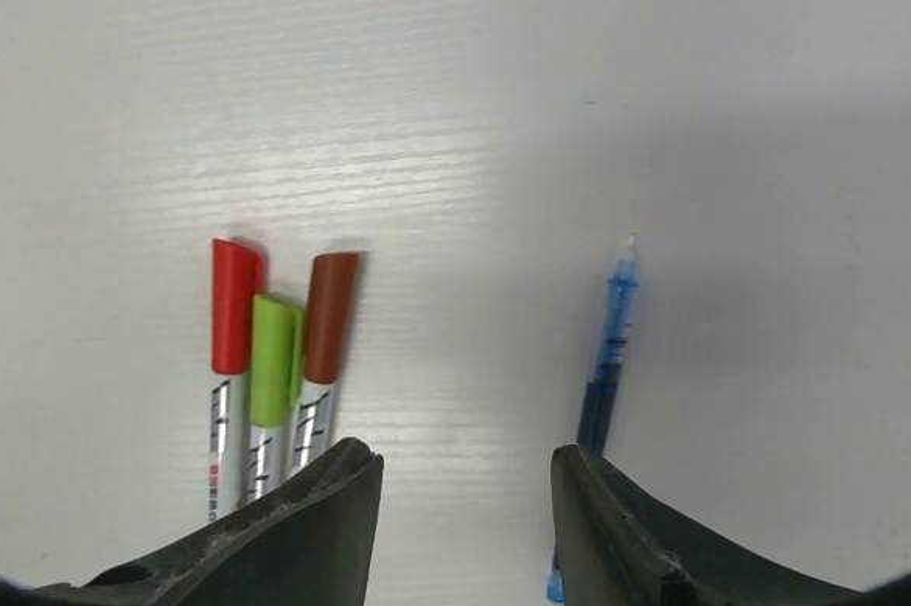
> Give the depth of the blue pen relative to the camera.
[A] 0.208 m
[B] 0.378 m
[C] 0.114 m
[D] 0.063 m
[A]
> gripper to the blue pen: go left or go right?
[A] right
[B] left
[A]
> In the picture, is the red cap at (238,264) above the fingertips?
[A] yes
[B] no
[A]
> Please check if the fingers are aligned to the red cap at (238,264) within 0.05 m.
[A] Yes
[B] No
[B]
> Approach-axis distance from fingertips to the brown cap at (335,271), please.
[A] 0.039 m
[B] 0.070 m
[B]
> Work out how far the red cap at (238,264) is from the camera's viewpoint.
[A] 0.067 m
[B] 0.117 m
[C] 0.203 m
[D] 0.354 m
[C]
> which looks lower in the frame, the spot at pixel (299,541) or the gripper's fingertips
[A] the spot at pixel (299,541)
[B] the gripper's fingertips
[A]
